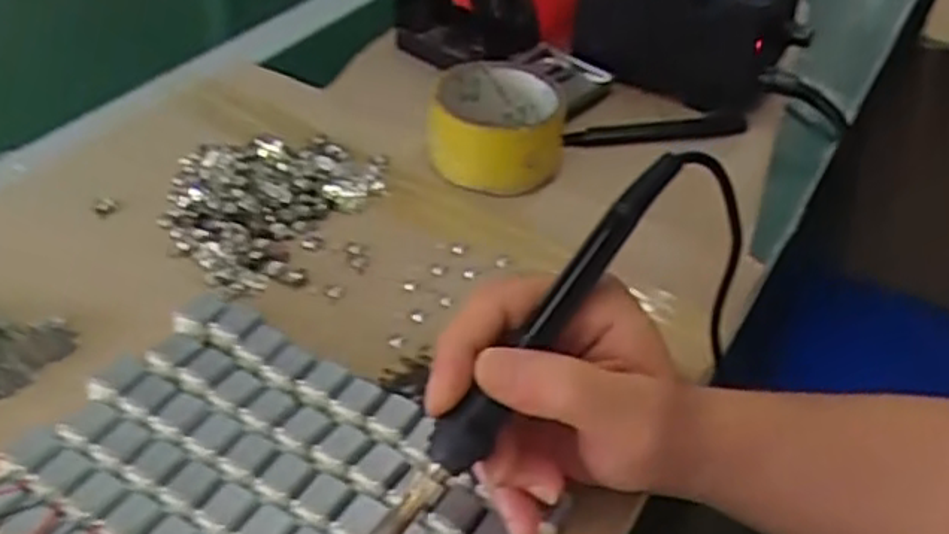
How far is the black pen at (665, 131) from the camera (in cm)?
60.7
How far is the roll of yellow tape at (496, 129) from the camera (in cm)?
56.3
